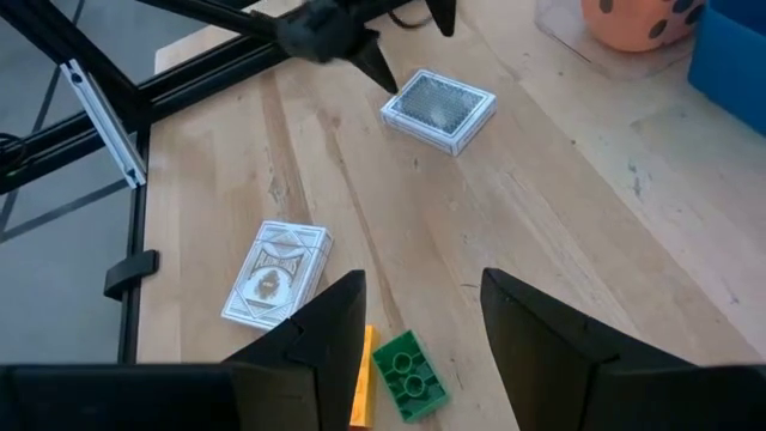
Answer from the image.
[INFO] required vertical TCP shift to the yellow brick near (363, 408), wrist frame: Down 0.143 metres.
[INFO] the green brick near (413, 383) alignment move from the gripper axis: Right 0.008 metres, down 0.131 metres.
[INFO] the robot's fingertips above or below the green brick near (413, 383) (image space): Above.
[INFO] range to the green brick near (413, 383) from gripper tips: 0.165 metres.
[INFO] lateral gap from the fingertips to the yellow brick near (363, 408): Left 0.024 metres.
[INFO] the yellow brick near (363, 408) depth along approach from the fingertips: 0.090 metres.
